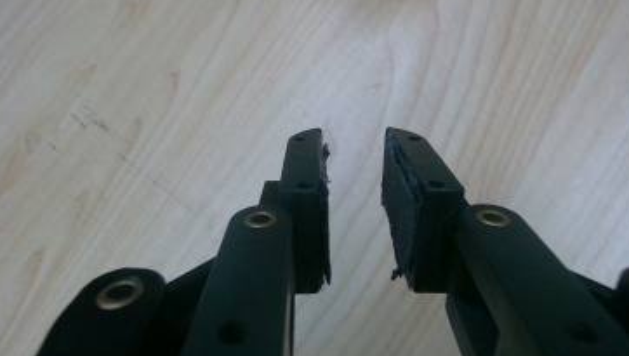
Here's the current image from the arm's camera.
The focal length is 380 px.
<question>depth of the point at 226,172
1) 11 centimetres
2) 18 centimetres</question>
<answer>2)</answer>
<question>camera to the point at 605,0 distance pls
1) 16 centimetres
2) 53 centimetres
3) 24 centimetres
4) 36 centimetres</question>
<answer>1)</answer>
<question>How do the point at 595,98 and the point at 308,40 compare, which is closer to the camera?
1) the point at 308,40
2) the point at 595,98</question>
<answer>2)</answer>
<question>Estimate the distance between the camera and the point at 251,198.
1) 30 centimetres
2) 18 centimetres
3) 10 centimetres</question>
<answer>2)</answer>
